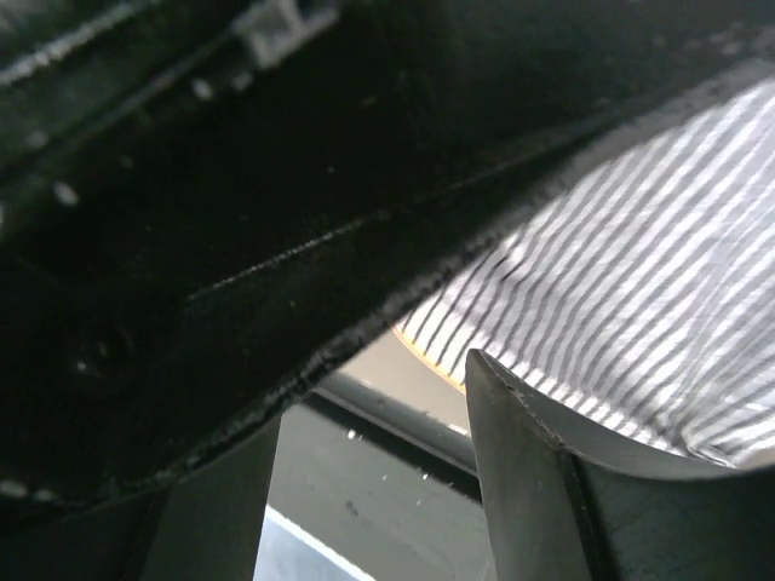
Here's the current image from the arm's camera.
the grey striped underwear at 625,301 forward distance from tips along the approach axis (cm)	2.8
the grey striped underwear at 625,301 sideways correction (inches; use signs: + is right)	+3.6
